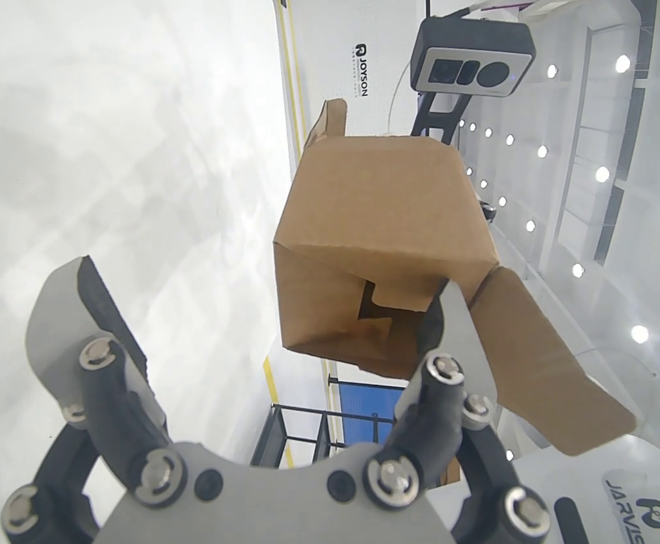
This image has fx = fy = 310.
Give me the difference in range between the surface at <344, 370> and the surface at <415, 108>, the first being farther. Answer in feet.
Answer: 4.2ft more distance.
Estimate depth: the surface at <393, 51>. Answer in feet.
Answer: Maybe 8.2ft.
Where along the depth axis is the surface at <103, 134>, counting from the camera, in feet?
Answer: The depth is 0.6ft.
